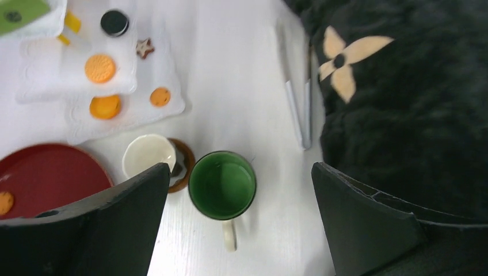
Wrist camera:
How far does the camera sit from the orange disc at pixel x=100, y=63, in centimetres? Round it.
40 cm
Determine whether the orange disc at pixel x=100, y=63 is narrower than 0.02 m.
Nope
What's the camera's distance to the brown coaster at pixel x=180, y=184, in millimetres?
477 mm
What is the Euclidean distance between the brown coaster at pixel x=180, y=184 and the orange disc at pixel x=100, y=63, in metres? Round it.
0.25 m
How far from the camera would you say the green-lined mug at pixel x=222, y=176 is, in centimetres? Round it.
47 cm
